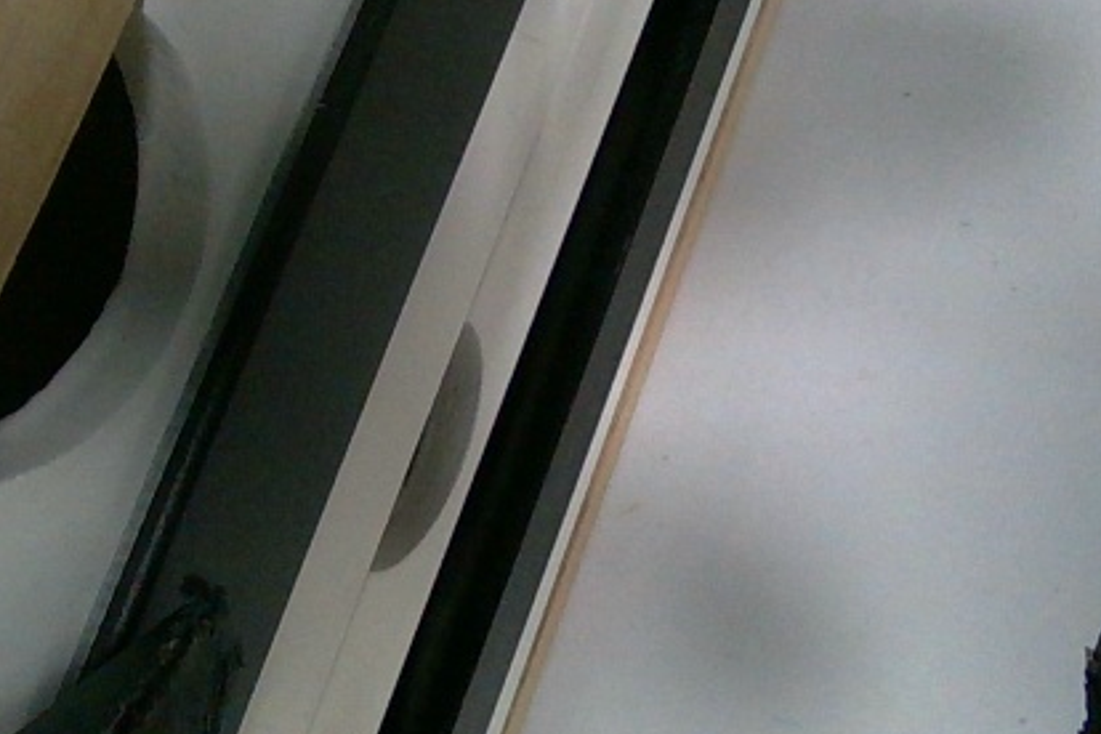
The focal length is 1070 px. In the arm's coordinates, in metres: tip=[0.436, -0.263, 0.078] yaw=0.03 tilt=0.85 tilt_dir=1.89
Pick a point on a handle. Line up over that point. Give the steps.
Handle: at (554, 400)
Where the gripper would land: (775, 658)
Offset right in the picture ≈ -0.012 m
Offset up in the picture ≈ 0.024 m
Picture right, in the arm's axes = (cos(yaw), sin(yaw)) = (cos(0.03), sin(0.03)) = (1.000, 0.030)
Picture up, in the arm's axes = (-sin(yaw), cos(yaw)) = (-0.030, 1.000)
Move = offset right × picture right + offset up × picture up = -0.012 × (1.000, 0.030) + 0.024 × (-0.030, 1.000) = (-0.013, 0.024) m
Target = tip + move = (0.436, -0.263) + (-0.013, 0.024) = (0.423, -0.239) m
Distance to move = √((-0.013)² + 0.024²) = 0.027 m
Lined up to begin with (within 0.02 m)? 0.027 ≥ 0.02, so no
